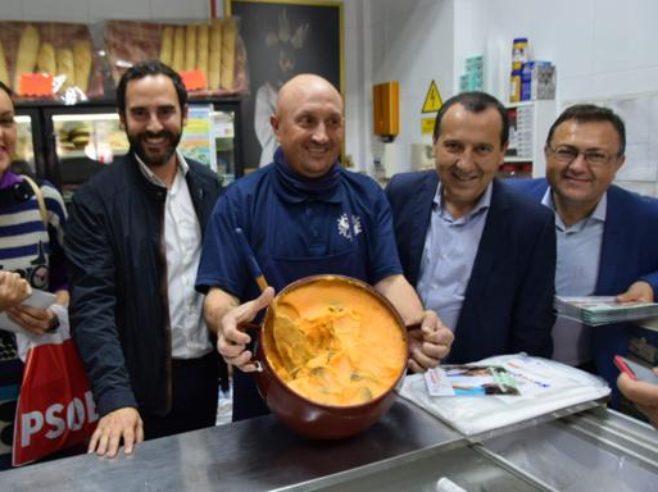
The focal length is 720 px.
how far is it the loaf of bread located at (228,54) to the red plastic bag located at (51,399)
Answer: 1.83 m.
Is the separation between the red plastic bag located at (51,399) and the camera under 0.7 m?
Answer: No.
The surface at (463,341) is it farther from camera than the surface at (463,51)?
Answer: No.
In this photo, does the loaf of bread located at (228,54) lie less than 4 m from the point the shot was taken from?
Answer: Yes.
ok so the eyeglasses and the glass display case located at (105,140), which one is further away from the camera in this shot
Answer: The glass display case.
